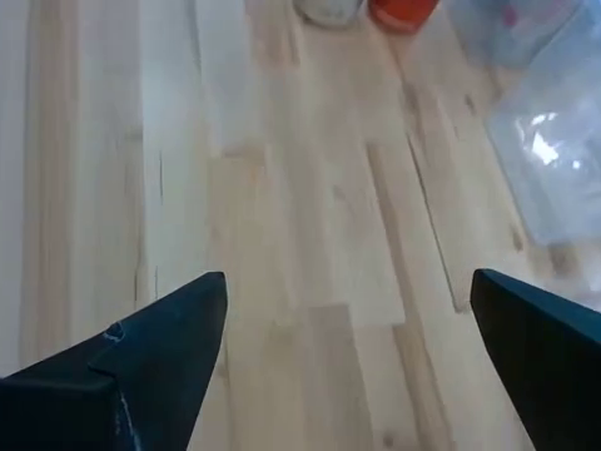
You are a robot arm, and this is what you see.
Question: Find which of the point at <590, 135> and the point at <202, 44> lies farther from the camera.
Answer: the point at <202, 44>

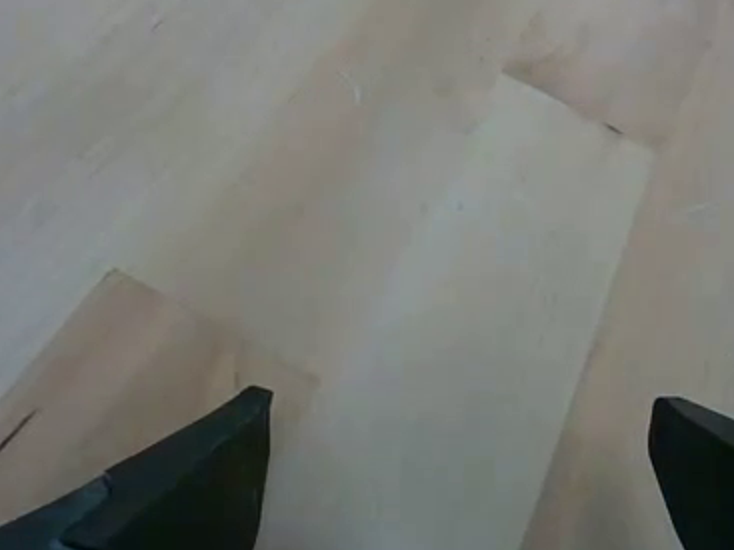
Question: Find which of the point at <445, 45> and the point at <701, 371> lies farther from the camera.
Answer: the point at <445, 45>

